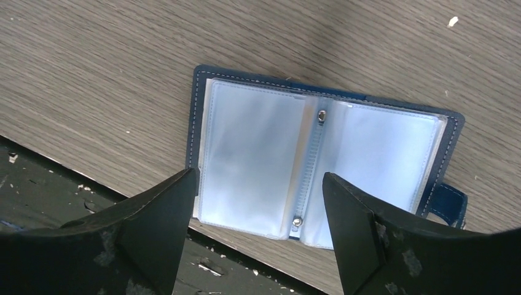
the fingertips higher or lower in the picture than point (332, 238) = higher
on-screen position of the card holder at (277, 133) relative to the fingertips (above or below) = above
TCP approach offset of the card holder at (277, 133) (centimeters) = 2.7
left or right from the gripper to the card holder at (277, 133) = right
